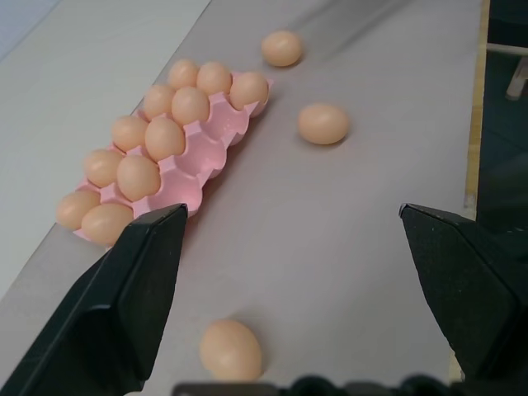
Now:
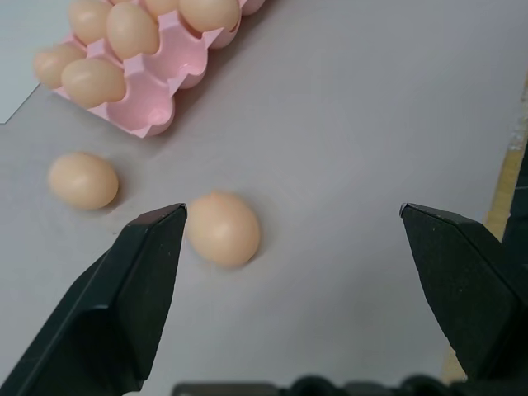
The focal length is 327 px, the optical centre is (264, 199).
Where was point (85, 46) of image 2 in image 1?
[99, 188]
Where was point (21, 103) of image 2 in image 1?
[42, 236]
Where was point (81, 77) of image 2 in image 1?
[98, 222]
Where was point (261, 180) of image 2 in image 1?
[257, 299]
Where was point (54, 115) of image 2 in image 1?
[73, 247]
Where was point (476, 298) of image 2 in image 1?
on the gripper
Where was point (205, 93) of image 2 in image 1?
[202, 220]
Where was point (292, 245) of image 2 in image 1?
[290, 360]
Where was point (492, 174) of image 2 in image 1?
hidden
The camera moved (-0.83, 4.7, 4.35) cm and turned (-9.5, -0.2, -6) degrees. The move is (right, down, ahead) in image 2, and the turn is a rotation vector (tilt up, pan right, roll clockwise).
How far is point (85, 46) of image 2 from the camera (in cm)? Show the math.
Same point in image 1: (99, 188)
Lens distortion: small
Without the rotation = (99, 188) rotated by (9.5, 0.2, 6) degrees = (101, 115)
Disparity in y = 115 - 46 = 69 px
Pixels from centre = 115 - 199 = -84 px
Depth = (focal length * move down - pixels from centre * move ahead) / disparity = (327 * 4.7 - (-84) * 4.35) / 69 = (1536.9 - (-365.4)) / 69 = 1902.3 / 69 = 27.6 cm
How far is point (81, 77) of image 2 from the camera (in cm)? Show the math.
Same point in image 1: (98, 222)
Lens distortion: small
Without the rotation = (98, 222) rotated by (9.5, 0.2, 6) degrees = (100, 150)
Disparity in y = 150 - 77 = 73 px
Pixels from centre = 150 - 199 = -49 px
Depth = (focal length * move down - pixels from centre * move ahead) / disparity = (327 * 4.7 - (-49) * 4.35) / 73 = (1536.9 - (-213.15)) / 73 = 1750.05 / 73 = 24.0 cm
